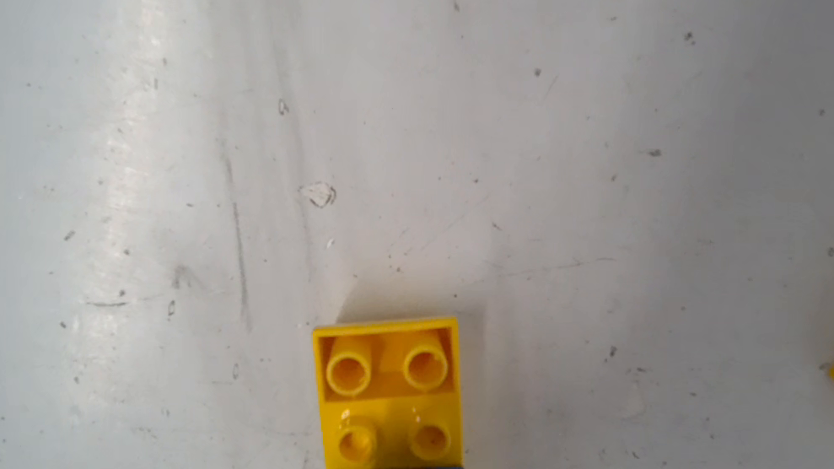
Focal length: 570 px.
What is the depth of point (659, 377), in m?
0.144
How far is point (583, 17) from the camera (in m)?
0.124
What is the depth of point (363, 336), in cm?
12.4
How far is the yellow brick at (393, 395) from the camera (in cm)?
12.3
